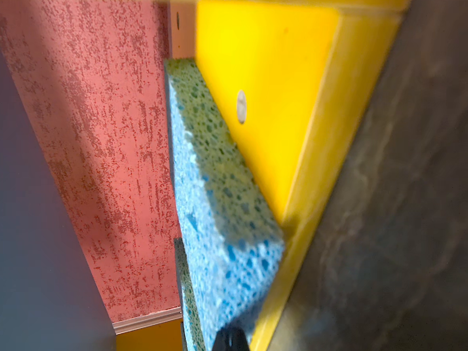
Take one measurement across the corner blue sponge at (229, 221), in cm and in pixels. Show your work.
True span ≈ 10.7 cm
Endpoints: (200, 72), (251, 334)
Apparent span = √((251 − 200)² + (334 − 72)²) = 267 px
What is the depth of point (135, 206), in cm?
52.4
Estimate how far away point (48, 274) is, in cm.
21.7
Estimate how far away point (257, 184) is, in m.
0.08
